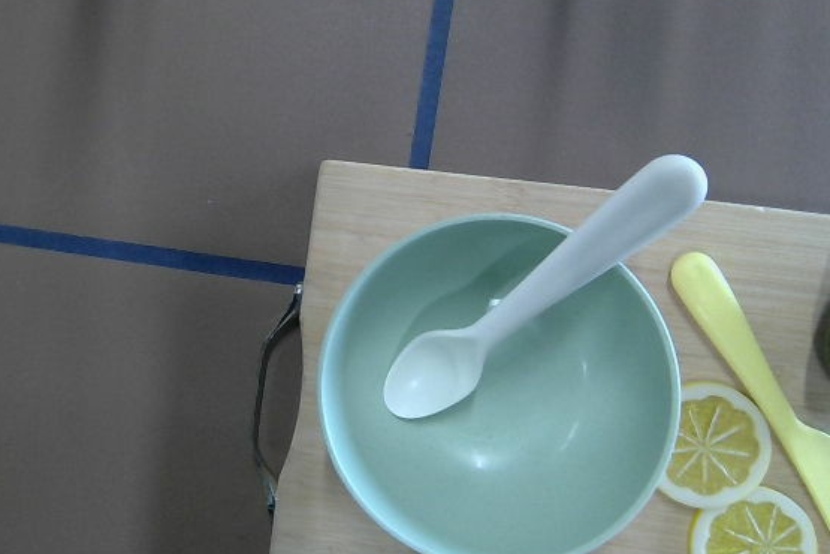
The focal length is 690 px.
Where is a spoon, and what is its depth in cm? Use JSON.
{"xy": [438, 366], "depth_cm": 30.3}
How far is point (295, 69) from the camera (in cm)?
35.8
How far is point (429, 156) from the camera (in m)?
0.35
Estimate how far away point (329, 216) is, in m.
0.34
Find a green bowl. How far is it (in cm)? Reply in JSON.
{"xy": [525, 475], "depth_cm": 29.9}
